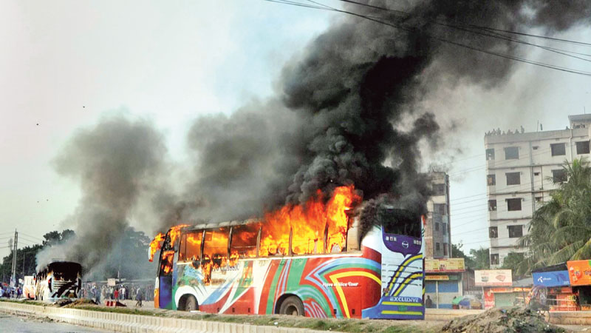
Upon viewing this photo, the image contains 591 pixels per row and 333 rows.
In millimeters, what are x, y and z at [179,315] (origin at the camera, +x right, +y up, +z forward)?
(-4029, -5154, 19641)

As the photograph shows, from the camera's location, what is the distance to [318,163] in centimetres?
1889

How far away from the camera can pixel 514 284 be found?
43.9 m

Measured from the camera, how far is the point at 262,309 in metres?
19.2

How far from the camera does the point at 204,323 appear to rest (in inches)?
648

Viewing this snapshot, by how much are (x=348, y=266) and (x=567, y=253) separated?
20.8 m

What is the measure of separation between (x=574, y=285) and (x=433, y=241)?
149 feet

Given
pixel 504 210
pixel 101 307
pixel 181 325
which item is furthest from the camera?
pixel 504 210

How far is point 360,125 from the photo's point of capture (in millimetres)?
19234

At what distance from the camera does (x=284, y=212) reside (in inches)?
780

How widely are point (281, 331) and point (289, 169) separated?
7.88 metres

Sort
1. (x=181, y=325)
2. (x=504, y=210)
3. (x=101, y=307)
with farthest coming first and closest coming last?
(x=504, y=210) → (x=101, y=307) → (x=181, y=325)

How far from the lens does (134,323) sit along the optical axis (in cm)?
2052

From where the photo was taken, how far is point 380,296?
16516 mm

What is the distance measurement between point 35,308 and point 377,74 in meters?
23.7

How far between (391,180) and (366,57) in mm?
4264

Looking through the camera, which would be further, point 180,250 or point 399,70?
point 180,250

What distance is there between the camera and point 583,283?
27891 millimetres

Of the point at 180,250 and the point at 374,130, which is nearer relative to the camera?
the point at 374,130

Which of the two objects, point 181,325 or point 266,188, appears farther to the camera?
point 266,188

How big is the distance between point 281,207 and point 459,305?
33.4 meters

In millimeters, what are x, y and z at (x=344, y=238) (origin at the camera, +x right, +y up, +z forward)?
(1485, -2177, 17141)

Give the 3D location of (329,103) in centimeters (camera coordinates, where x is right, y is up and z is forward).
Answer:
(119, 223, 2002)
